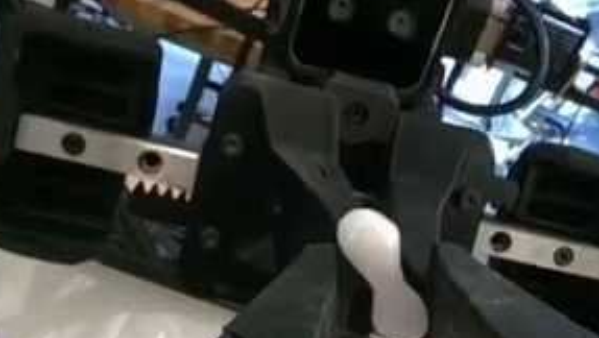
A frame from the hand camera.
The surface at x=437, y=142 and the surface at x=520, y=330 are 0.10 metres apart.
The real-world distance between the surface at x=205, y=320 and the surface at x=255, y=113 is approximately 0.41 metres.
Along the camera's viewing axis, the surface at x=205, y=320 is 0.55 metres out.
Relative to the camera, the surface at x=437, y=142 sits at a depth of 0.17 metres.
